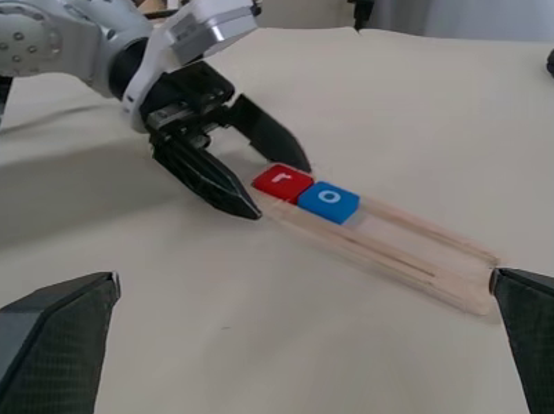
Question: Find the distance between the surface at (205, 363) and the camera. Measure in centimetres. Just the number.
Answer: 23.4

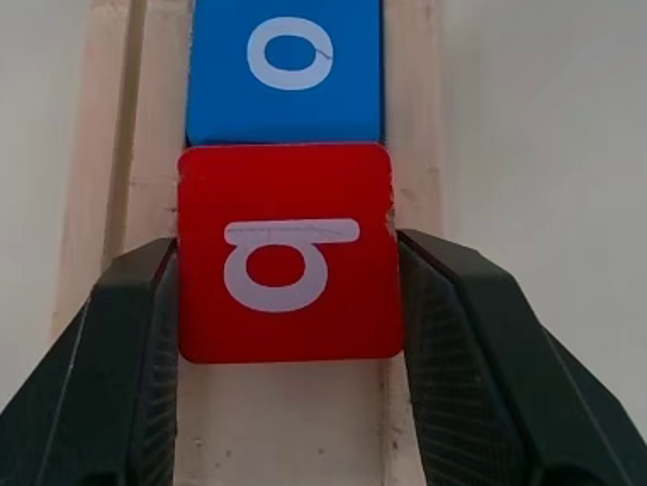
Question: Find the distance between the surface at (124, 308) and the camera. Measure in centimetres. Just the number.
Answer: 7.2

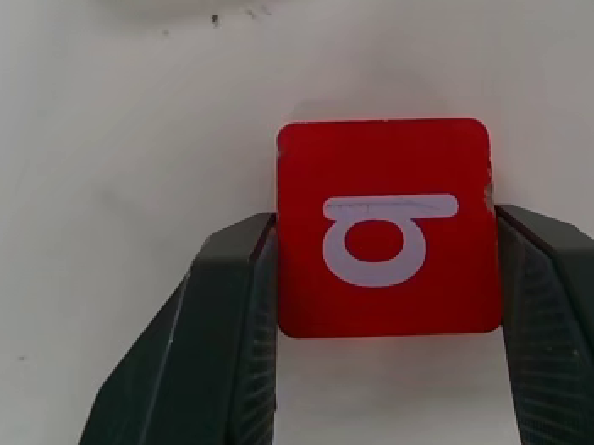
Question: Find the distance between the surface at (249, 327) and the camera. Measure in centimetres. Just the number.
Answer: 7.2

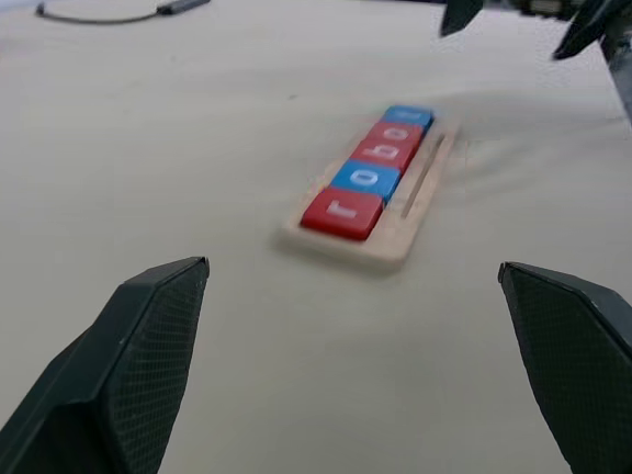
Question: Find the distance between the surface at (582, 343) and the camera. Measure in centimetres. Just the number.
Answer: 7.1

